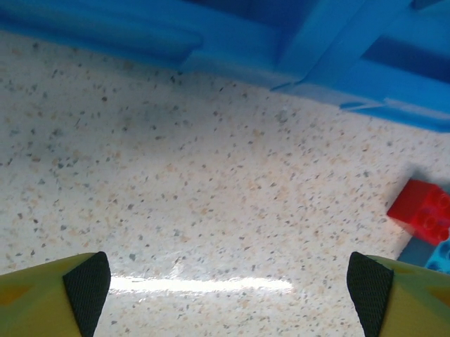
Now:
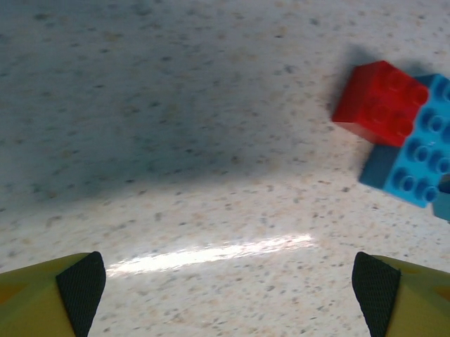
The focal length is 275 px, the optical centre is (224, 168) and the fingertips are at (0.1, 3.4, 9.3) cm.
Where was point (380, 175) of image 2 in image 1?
[417, 262]
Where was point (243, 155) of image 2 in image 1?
[322, 230]
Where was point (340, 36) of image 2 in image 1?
[404, 156]
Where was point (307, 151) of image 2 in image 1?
[365, 234]
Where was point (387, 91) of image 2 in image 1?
[436, 207]
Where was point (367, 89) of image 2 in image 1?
[421, 201]
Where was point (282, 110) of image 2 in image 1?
[355, 202]
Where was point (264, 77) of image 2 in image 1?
[349, 177]
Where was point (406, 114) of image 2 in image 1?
[445, 225]
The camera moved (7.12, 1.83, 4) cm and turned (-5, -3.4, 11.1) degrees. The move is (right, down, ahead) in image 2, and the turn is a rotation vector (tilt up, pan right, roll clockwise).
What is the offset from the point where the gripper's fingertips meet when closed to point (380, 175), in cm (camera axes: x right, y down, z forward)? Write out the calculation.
In image 1: (417, 262)
Lens distortion: small
With the camera's turn undone = (417, 262) rotated by (5, 3.4, -11.1) degrees = (451, 199)
Shift in x = 451 - 380 = 71 px
Pixels from centre = 451 - 224 = 227 px
Depth = (focal length * move right - pixels from centre * move ahead) / shift = (275 * 7.12 - 227 * 4) / 71 = (1958 - 908) / 71 = 1050 / 71 = 14.8 cm
Right of the camera = (x - centre x) * depth / focal length = (380 - 224) * 14.8 / 275 = 8.4 cm
Down from the camera = (y - centre y) * depth / focal length = (175 - 168) * 14.8 / 275 = 0.4 cm
Offset = (right, down, depth) - fingertips = (8.4, 0.4, 14.8) - (0.1, 3.4, 9.3) = (8.3, -3.0, 5.5) cm
Would closing now pinch that exact spot? no
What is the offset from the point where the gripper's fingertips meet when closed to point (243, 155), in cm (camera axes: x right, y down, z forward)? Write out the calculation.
In image 1: (322, 230)
Lens distortion: small
With the camera's turn undone = (322, 230) rotated by (5, 3.4, -11.1) degrees = (347, 185)
Shift in x = 347 - 243 = 104 px
Pixels from centre = 347 - 224 = 123 px
Depth = (focal length * move right - pixels from centre * move ahead) / shift = (275 * 7.12 - 123 * 4) / 104 = (1958 - 492) / 104 = 1466 / 104 = 14.1 cm
Right of the camera = (x - centre x) * depth / focal length = (243 - 224) * 14.1 / 275 = 1.0 cm
Down from the camera = (y - centre y) * depth / focal length = (155 - 168) * 14.1 / 275 = -0.7 cm
Offset = (right, down, depth) - fingertips = (1.0, -0.7, 14.1) - (0.1, 3.4, 9.3) = (0.9, -4.1, 4.8) cm
Would closing now pinch that exact spot? no
